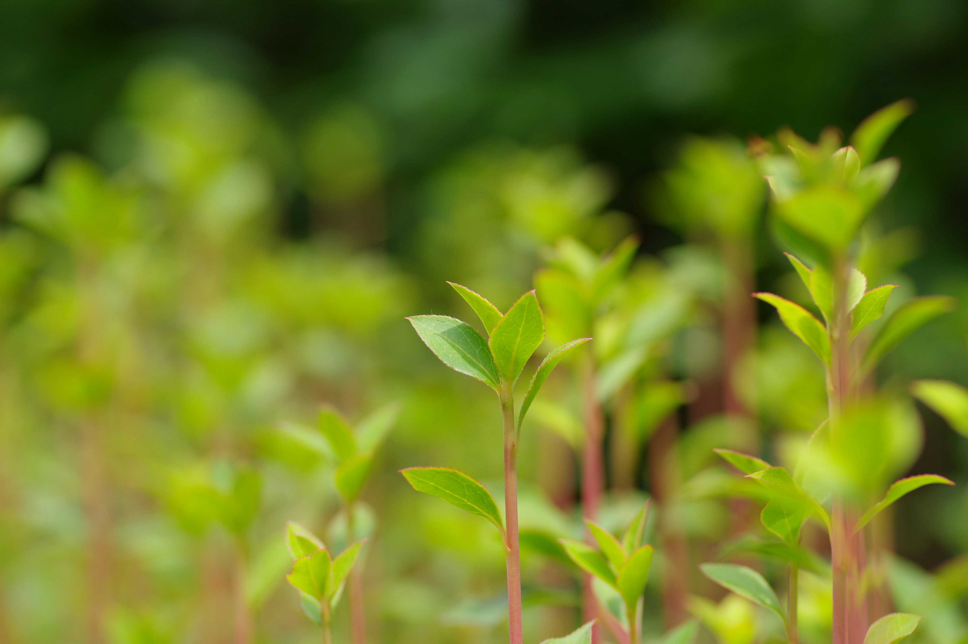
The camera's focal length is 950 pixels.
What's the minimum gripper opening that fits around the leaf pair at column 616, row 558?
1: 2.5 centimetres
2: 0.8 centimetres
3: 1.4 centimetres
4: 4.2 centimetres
1: 2.5 centimetres
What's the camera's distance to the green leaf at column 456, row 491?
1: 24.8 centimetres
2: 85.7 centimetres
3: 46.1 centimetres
1: 24.8 centimetres
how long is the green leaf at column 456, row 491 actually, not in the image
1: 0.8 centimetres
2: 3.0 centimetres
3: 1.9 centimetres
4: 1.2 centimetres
2: 3.0 centimetres
